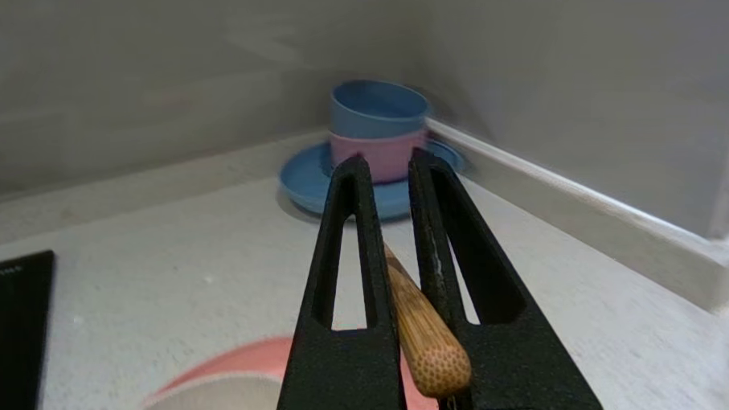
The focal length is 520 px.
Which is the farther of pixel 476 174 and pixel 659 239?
pixel 476 174

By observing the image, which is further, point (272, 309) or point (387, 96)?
point (387, 96)

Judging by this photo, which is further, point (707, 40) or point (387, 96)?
point (387, 96)

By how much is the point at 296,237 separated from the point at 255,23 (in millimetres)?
246

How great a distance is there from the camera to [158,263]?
463 millimetres

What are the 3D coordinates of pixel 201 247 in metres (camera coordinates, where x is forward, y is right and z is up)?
(0.480, -0.151, -0.039)

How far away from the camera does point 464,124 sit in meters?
0.584

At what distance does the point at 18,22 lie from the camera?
46.4cm

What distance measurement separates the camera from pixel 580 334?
1.128 feet

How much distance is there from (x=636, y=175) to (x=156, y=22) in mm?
459

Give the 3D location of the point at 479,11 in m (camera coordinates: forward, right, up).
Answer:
(0.514, 0.112, 0.191)

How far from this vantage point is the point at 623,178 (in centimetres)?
40.9

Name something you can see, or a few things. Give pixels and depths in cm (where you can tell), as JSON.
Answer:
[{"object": "speckled white worktop", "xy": [180, 285], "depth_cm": 43.0}, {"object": "large flat pink plate", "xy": [244, 357], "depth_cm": 31.5}, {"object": "thin light wooden chopstick", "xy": [422, 330]}]

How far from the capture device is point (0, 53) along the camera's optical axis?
0.467 metres

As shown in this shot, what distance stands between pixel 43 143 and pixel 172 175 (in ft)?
0.415

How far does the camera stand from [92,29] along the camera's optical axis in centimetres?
49.3

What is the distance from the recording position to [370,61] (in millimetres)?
643

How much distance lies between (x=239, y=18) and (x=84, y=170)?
0.227m
